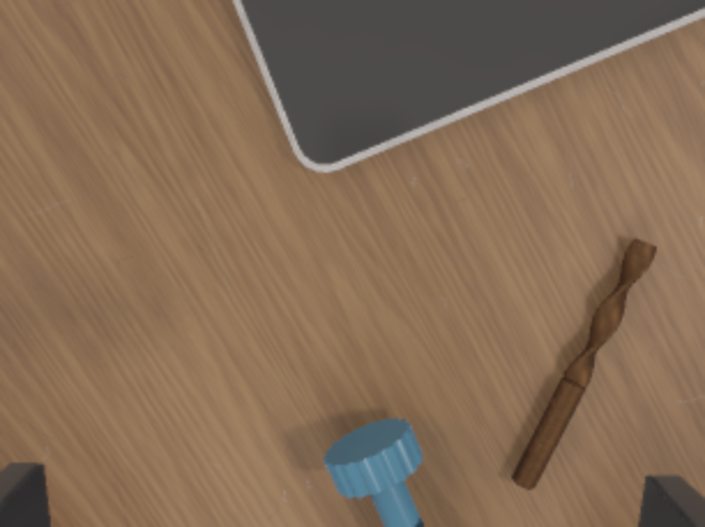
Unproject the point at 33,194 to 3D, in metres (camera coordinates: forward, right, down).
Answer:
(0.232, -0.097, -0.020)

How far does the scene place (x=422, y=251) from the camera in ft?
0.765

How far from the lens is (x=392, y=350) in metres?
0.238

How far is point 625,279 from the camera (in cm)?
22.7

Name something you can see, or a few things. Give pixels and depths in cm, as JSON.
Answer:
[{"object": "bolt", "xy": [381, 472], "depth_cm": 21.3}]

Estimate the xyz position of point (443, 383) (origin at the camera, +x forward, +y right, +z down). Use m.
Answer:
(0.239, 0.029, 0.038)

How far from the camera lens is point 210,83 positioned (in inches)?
8.95

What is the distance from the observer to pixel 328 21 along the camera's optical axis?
217mm

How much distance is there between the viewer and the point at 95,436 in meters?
0.243

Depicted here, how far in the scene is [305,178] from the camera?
231 millimetres

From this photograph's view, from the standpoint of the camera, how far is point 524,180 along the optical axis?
230 mm
